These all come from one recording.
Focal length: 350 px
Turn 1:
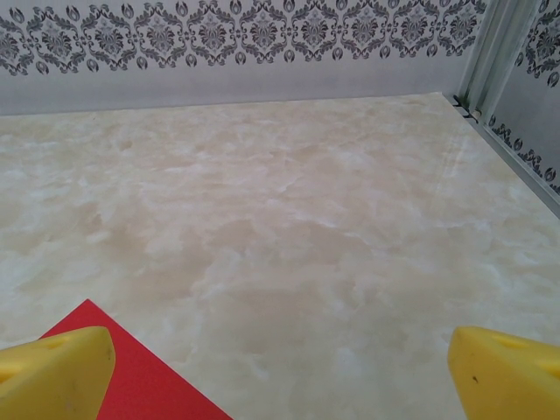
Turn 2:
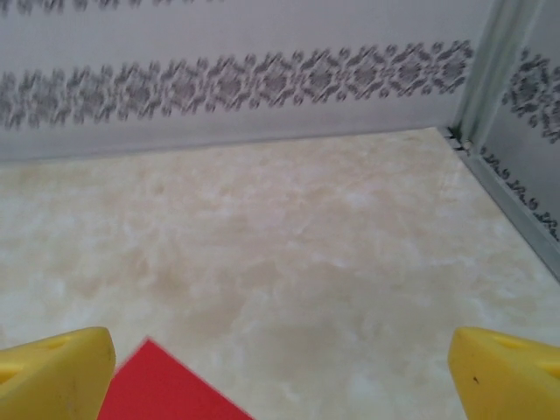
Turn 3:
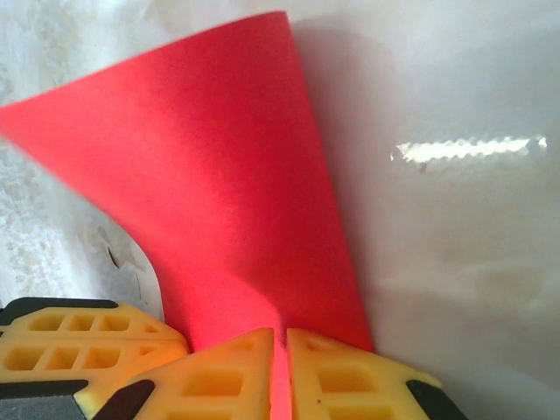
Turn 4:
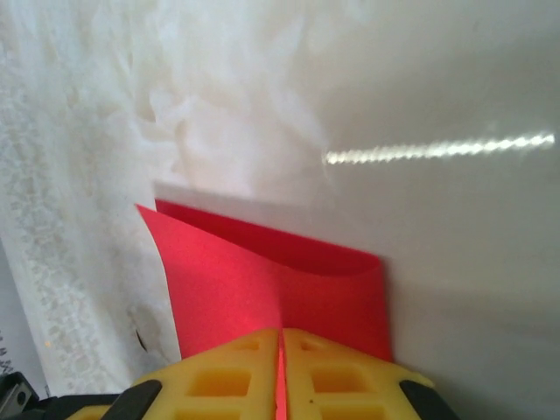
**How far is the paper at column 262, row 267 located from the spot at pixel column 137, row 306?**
About 0.103 m.

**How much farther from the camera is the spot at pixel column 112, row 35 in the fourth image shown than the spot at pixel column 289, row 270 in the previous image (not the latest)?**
0.036 m.

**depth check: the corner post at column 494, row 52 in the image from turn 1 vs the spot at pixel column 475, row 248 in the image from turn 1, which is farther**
The corner post at column 494, row 52 in the image from turn 1.

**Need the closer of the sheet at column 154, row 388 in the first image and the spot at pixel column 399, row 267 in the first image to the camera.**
The sheet at column 154, row 388 in the first image.

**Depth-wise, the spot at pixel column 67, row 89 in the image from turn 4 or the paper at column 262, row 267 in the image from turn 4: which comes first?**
The paper at column 262, row 267 in the image from turn 4.

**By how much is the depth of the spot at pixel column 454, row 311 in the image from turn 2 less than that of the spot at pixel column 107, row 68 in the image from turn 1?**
0.122 m.

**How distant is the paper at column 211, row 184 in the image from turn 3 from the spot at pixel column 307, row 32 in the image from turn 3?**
About 0.040 m.

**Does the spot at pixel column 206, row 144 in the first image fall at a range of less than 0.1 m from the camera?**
No.

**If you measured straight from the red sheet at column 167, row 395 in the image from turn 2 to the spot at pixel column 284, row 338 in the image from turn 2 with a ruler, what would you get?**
About 0.091 m.

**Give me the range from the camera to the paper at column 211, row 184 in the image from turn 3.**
About 0.084 m.

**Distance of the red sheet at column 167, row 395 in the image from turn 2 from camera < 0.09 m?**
No.

